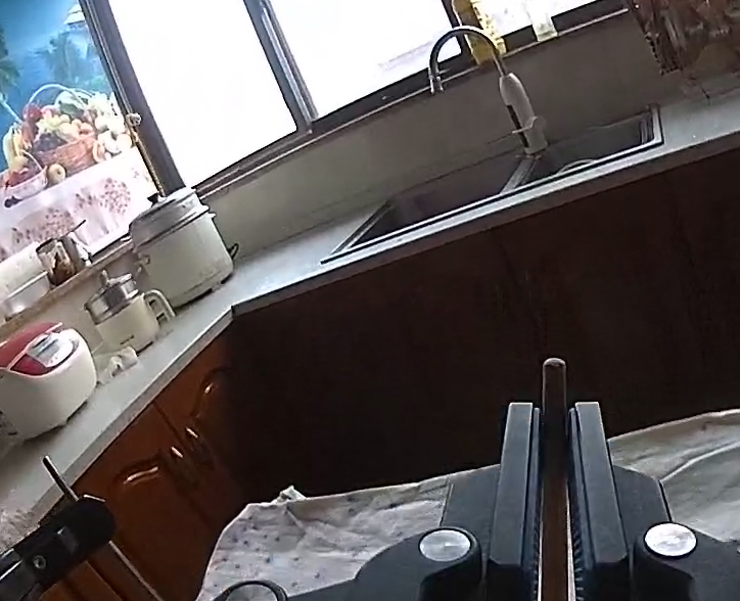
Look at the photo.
<question>Which is more close to camera, the spot at pixel (417, 190) or the spot at pixel (166, 160)? Answer in a sentence.</question>
<answer>For the spot at pixel (417, 190) versus the spot at pixel (166, 160), closer to the camera is the spot at pixel (417, 190).</answer>
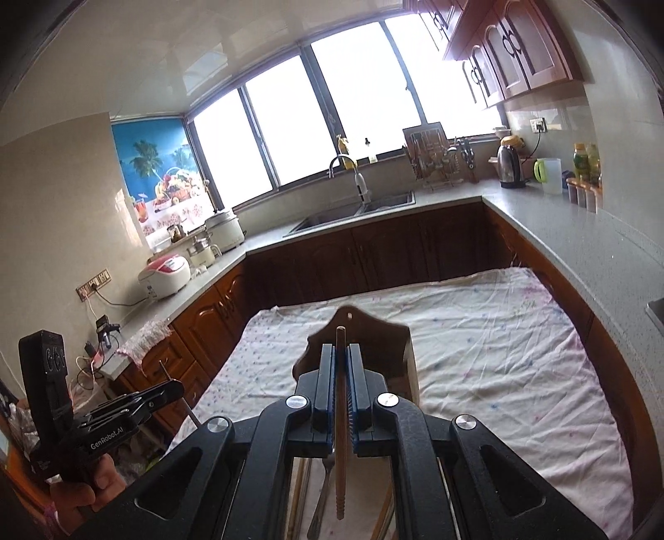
<question>Which is more close to camera, the spot at pixel (172, 120) or the spot at pixel (196, 305)? Answer in a sentence.</question>
<answer>For the spot at pixel (172, 120) versus the spot at pixel (196, 305), closer to the camera is the spot at pixel (196, 305).</answer>
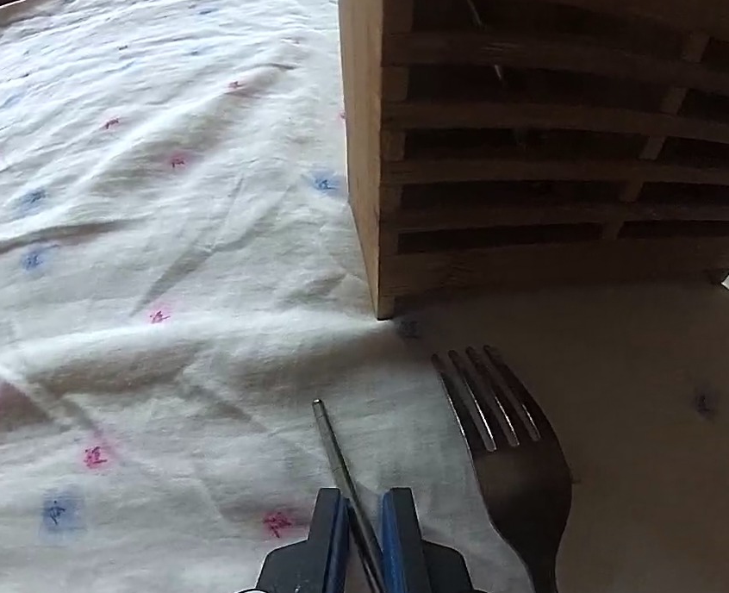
<question>Which is more close to camera, the spot at pixel (252, 583) or the spot at pixel (135, 235)? Answer in a sentence.</question>
<answer>For the spot at pixel (252, 583) versus the spot at pixel (135, 235), closer to the camera is the spot at pixel (252, 583).</answer>
